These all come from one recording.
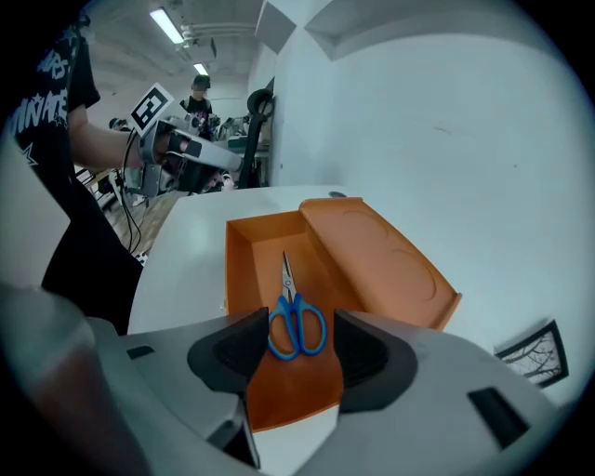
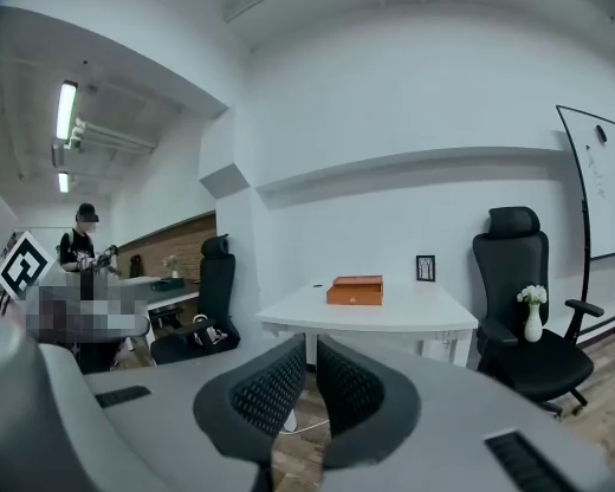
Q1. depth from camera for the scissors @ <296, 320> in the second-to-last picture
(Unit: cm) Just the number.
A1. 17.4

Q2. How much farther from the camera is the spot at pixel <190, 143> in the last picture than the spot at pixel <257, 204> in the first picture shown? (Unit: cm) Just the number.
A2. 150.0

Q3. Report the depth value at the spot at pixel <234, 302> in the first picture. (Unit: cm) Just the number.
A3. 14.5

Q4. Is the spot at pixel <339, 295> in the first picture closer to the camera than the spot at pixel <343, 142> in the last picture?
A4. Yes

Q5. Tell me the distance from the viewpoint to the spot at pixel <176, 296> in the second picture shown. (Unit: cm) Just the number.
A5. 139.0

